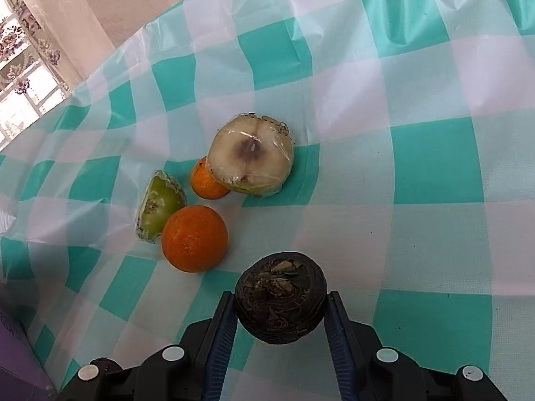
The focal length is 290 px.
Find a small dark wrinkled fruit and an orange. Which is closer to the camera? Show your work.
Small dark wrinkled fruit: at (280, 294), depth ≈ 11.1 cm
Orange: at (194, 234), depth ≈ 16.8 cm
Depths: 11.1 < 16.8
Answer: small dark wrinkled fruit
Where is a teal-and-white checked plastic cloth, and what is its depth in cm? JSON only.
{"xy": [459, 82], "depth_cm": 14.2}
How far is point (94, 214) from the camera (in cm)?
27.0
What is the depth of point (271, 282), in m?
0.11
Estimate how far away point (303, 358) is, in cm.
12.7
